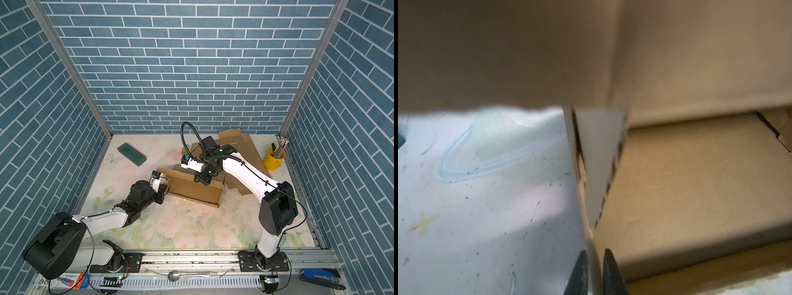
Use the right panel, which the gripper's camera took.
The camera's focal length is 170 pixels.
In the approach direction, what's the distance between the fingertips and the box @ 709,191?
About 0.092 meters.

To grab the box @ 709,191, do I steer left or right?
Right.

